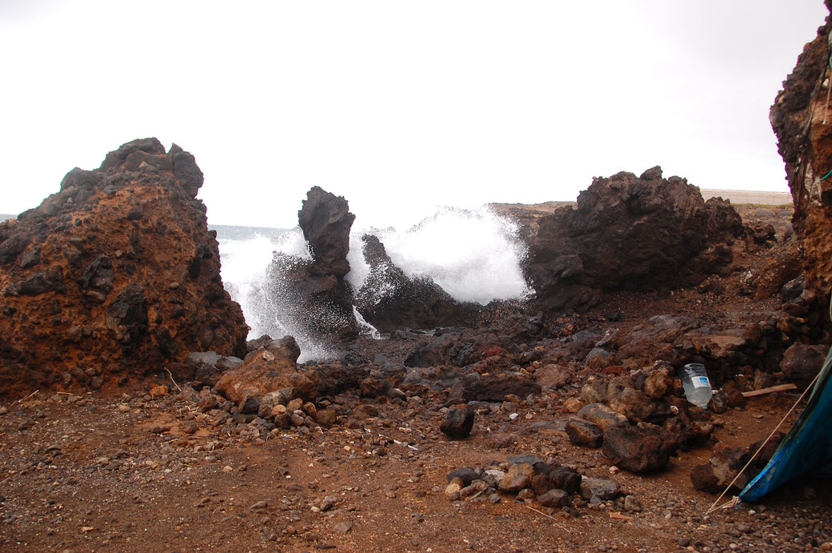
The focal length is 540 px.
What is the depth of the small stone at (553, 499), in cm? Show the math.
Edge pixels: (536, 498), (570, 498)
Physical span ≈ 19.4 cm
Span in pixels = 570 - 536 = 34 px
Distance from the camera = focal length * physical span / span in pixels = 540 * 19.4 / 34 = 308.1 cm
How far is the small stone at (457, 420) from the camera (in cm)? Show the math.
Edge pixels: (440, 424), (473, 424)
Physical span ≈ 28.3 cm
Span in pixels = 473 - 440 = 33 px
Distance from the camera = focal length * physical span / span in pixels = 540 * 28.3 / 33 = 463.1 cm
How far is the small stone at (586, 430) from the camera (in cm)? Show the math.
Edge pixels: (565, 426), (602, 441)
Physical span ≈ 31.1 cm
Span in pixels = sqrt((602 - 565)^2 + (441 - 426)^2) = 40 px
Distance from the camera = focal length * physical span / span in pixels = 540 * 31.1 / 40 = 419.9 cm
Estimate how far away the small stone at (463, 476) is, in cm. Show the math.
Edge pixels: (449, 482), (477, 473)
Physical span ≈ 19.3 cm
Span in pixels = sqrt((477 - 449)^2 + (482 - 473)^2) = 29 px
Distance from the camera = focal length * physical span / span in pixels = 540 * 19.3 / 29 = 359.4 cm
